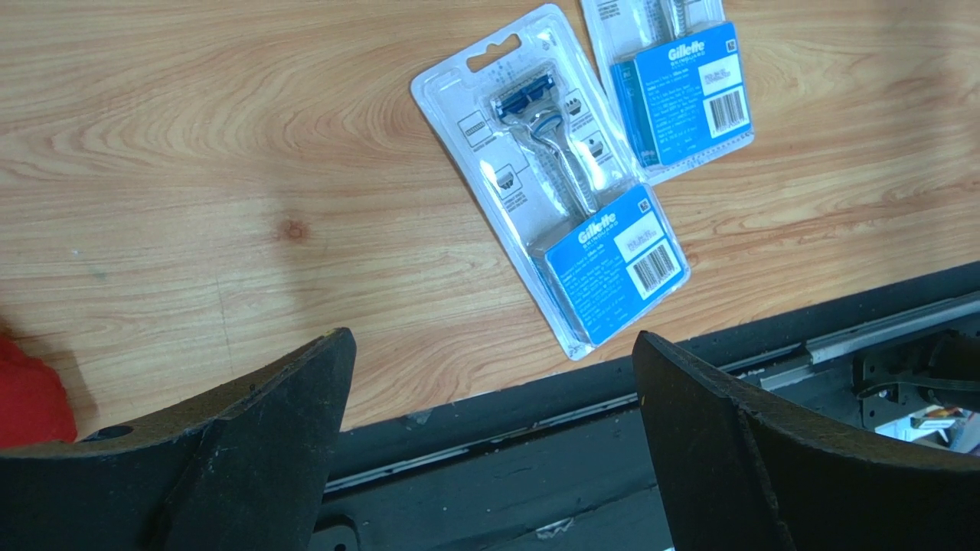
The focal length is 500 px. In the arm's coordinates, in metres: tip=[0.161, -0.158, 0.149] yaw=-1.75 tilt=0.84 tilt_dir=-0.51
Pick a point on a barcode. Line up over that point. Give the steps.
Barcode: at (654, 268)
Spot straight below the gripper: (412, 290)
Gap right in the image ≈ 0.147 m
Gap up in the image ≈ 0.011 m
Image right, in the arm's axes = (cos(yaw), sin(yaw)) = (cos(-1.75), sin(-1.75)) = (-0.178, -0.984)
Image up, in the arm's axes = (-sin(yaw), cos(yaw)) = (0.984, -0.178)
Move = gap right × image right + gap up × image up = 0.147 × (-0.178, -0.984) + 0.011 × (0.984, -0.178) = (-0.015, -0.147) m
Goal = tip + move = (0.161, -0.158) + (-0.015, -0.147) = (0.146, -0.305) m
Distance to move = √((-0.015)² + (-0.147)²) = 0.148 m
Lined up to begin with (within 0.02 m)? 0.148 ≥ 0.02, so no
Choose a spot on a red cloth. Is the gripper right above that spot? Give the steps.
Red cloth: at (35, 412)
Spot straight below the gripper: (412, 290)
Gap right in the image ≈ -0.167 m
Gap up in the image ≈ -0.045 m
Image right, in the arm's axes = (cos(yaw), sin(yaw)) = (cos(-1.75), sin(-1.75)) = (-0.178, -0.984)
Image up, in the arm's axes = (-sin(yaw), cos(yaw)) = (0.984, -0.178)
Move = gap right × image right + gap up × image up = -0.167 × (-0.178, -0.984) + (-0.045) × (0.984, -0.178) = (-0.015, 0.172) m
Goal = tip + move = (0.161, -0.158) + (-0.015, 0.172) = (0.146, 0.014) m
Distance to move = √((-0.015)² + 0.172²) = 0.173 m
Lined up (within 0.02 m)? 0.173 ≥ 0.02, so no
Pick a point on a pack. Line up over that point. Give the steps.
Pack: at (522, 121)
Spot straight below the gripper: (412, 290)
Gap right in the image ≈ 0.059 m
Gap up in the image ≈ 0.095 m
Image right, in the arm's axes = (cos(yaw), sin(yaw)) = (cos(-1.75), sin(-1.75)) = (-0.178, -0.984)
Image up, in the arm's axes = (-sin(yaw), cos(yaw)) = (0.984, -0.178)
Move = gap right × image right + gap up × image up = 0.059 × (-0.178, -0.984) + 0.095 × (0.984, -0.178) = (0.083, -0.075) m
Goal = tip + move = (0.161, -0.158) + (0.083, -0.075) = (0.244, -0.233) m
Distance to move = √(0.083² + (-0.075)²) = 0.112 m
Lined up to begin with (within 0.02 m)? 0.112 ≥ 0.02, so no
